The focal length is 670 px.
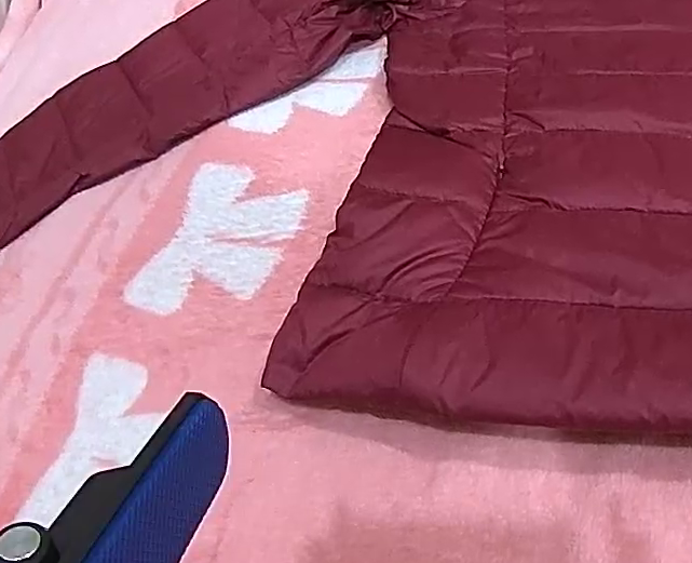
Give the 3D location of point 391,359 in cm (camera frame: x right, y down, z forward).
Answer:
(1.8, 3.2, 27.5)

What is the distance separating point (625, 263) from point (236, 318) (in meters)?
0.198

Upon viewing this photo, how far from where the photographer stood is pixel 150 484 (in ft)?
0.304

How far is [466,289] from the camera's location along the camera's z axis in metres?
0.297

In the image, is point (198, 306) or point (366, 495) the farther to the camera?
point (198, 306)

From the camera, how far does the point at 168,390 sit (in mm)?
335

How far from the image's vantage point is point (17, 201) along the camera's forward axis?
1.522 ft

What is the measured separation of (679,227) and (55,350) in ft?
1.138

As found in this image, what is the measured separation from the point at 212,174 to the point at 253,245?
7.7 cm

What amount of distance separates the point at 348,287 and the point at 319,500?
101 mm

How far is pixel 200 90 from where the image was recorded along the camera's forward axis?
47.9 cm

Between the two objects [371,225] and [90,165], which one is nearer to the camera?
[371,225]

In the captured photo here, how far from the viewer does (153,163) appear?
45.4 centimetres

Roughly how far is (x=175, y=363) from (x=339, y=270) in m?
0.102

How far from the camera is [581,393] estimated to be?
0.781 feet

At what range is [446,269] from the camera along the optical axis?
0.311 meters

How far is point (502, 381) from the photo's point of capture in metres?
0.251

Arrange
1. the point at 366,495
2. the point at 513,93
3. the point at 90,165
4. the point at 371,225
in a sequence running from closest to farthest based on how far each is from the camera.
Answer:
the point at 366,495, the point at 371,225, the point at 513,93, the point at 90,165

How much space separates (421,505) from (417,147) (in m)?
0.198

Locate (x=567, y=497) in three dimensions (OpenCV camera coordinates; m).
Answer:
(0.085, 0.089, 0.250)

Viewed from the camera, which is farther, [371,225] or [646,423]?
[371,225]

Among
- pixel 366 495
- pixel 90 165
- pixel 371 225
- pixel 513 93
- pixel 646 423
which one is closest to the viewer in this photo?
pixel 646 423

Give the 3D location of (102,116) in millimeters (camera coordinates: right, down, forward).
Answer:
(-199, -123, 497)
